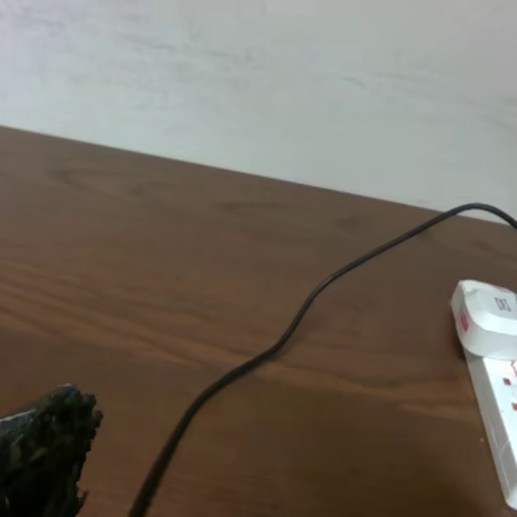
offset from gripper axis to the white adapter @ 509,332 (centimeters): right 13.8, down 11.4
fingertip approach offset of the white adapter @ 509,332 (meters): 0.205
